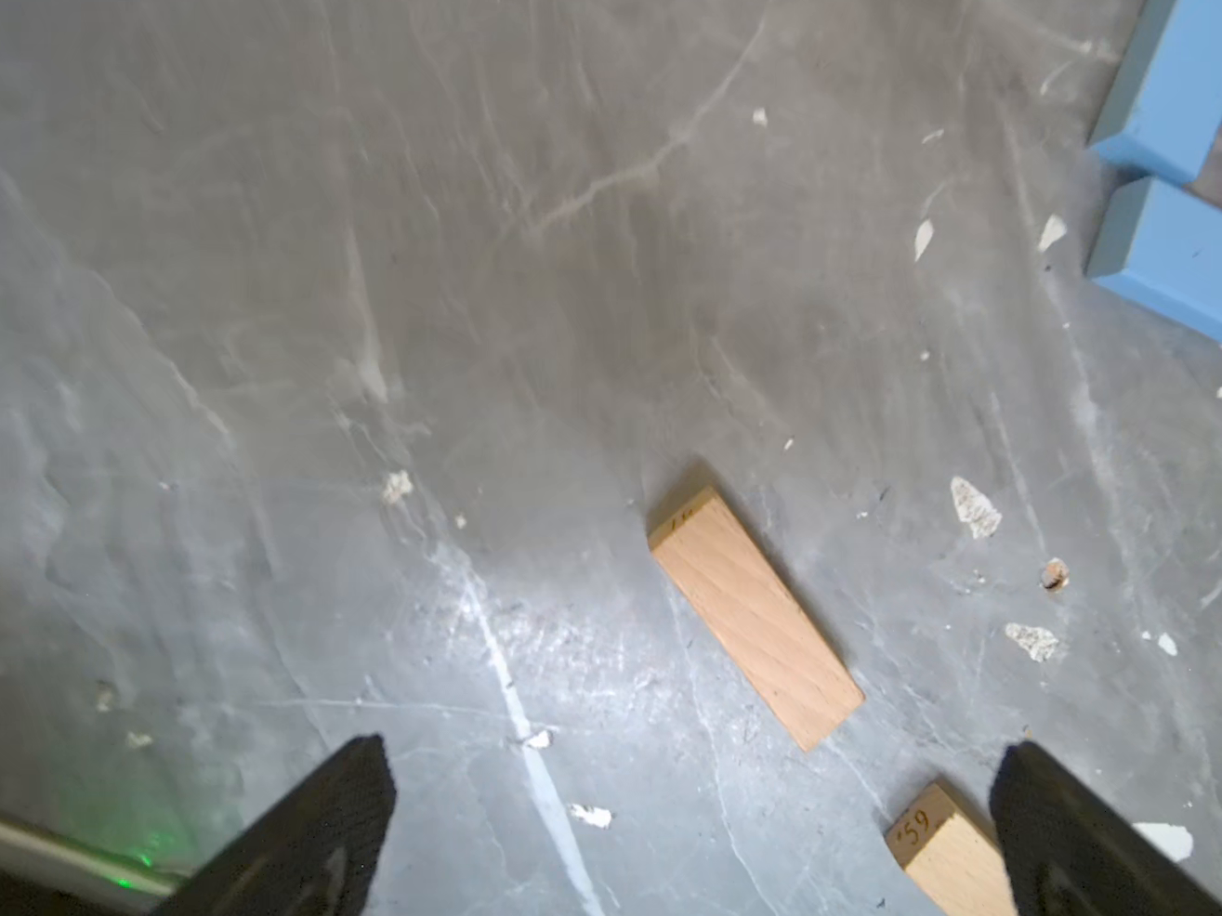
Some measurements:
> How wide does the hand have to open to take the wood block at (703, 546)?
0.024 m.
> How long is the wood block at (703, 546) at its longest point?
0.078 m.
